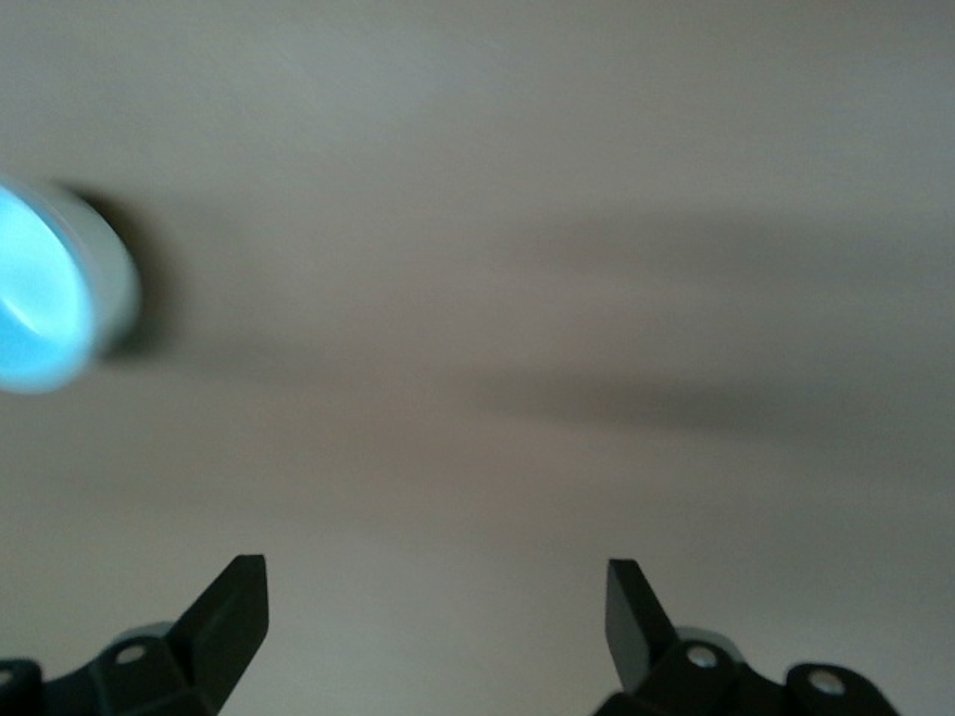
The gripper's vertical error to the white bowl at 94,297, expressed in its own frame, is 3.0 inches up.
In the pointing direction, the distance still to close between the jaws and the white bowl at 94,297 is 7.3 inches.
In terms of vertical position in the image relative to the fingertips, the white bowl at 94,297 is further up.
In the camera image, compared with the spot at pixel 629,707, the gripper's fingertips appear higher.
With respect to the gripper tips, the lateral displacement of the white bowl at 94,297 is 8.5 inches to the left.
